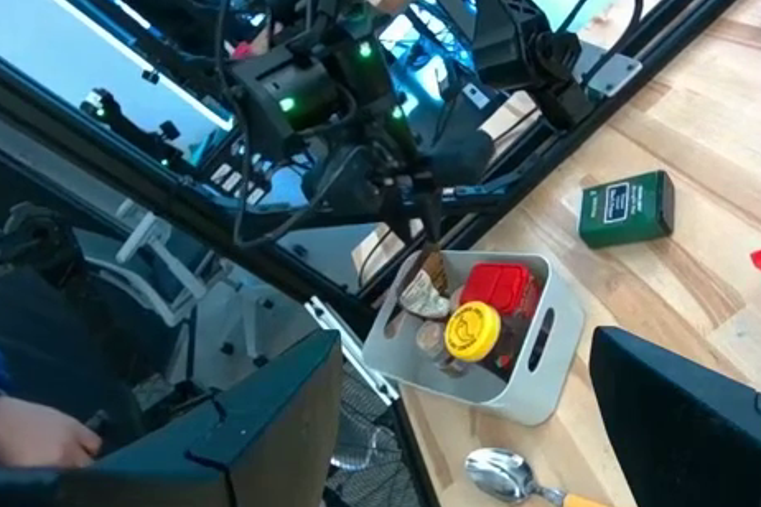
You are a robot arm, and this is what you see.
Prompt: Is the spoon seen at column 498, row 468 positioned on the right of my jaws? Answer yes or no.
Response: Yes.

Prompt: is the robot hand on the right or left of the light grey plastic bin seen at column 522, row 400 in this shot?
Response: Left.

